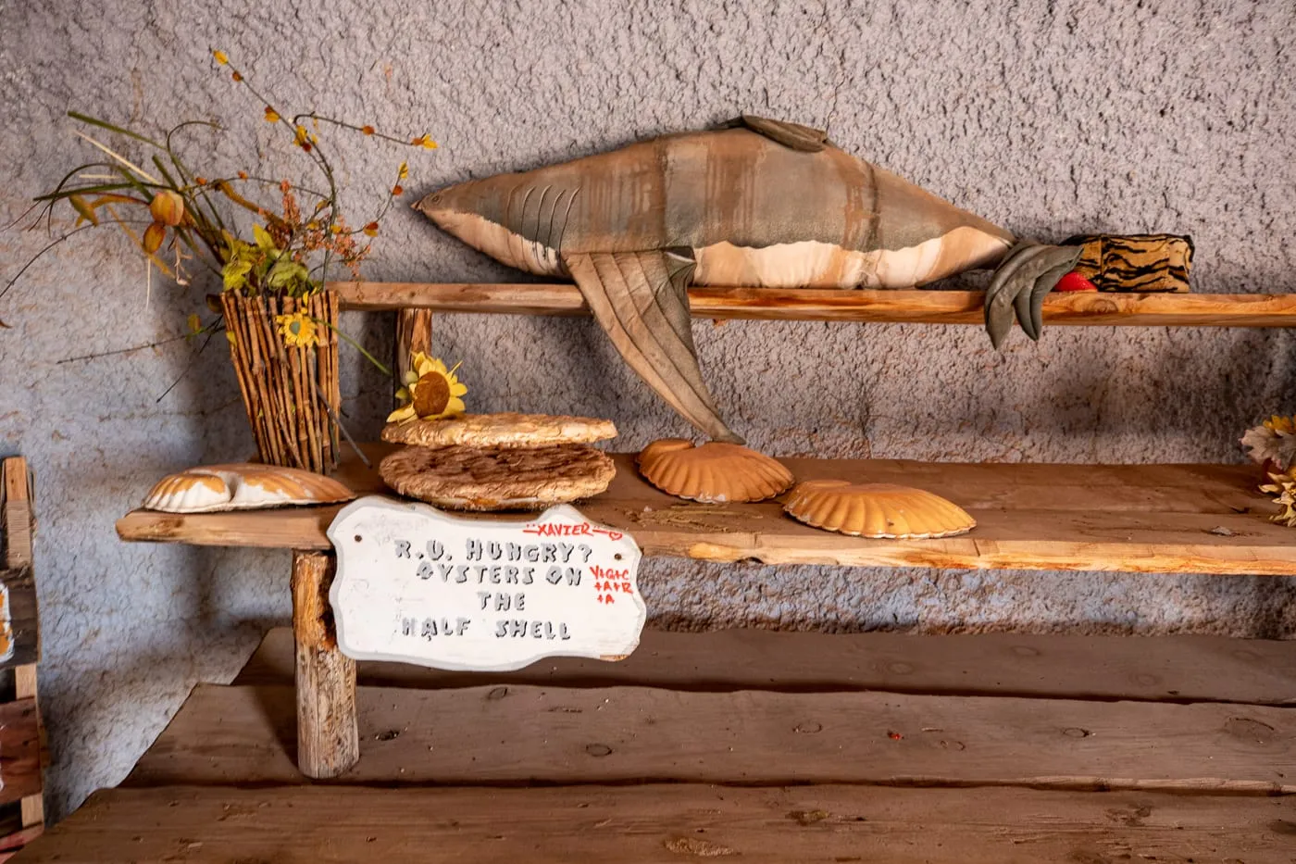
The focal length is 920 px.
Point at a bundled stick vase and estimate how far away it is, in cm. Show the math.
Pixel: (287, 378)
Endpoints: (267, 297), (308, 469)
Size in the image = √((308 − 267)² + (469 − 297)²) = 177 px
True size ≈ 17.4 cm
Distance from the camera = focal length × true size / size in the image = 920 × 17.4 / 177 = 90.4 cm
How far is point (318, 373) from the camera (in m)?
0.913
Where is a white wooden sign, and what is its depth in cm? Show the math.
Pixel: (481, 586)
Endpoints: (336, 579), (641, 597)
Size in the image = √((641 − 336)² + (597 − 579)²) = 306 px
True size ≈ 27.6 cm
Distance from the camera = focal length × true size / size in the image = 920 × 27.6 / 306 = 83.0 cm
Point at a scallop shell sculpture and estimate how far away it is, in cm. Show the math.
Pixel: (243, 488)
Endpoints: (149, 494), (354, 494)
Size in the image = 354 − 149 = 205 px
True size ≈ 18.8 cm
Distance from the camera = focal length × true size / size in the image = 920 × 18.8 / 205 = 84.4 cm
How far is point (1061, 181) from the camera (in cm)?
108.5
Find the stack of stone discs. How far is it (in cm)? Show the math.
Pixel: (498, 461)
Endpoints: (379, 466), (609, 458)
Size in the image = √((609 − 379)² + (466 − 458)²) = 230 px
True size ≈ 22.0 cm
Distance from the camera = focal length × true size / size in the image = 920 × 22.0 / 230 = 88.0 cm
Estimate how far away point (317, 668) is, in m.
0.877
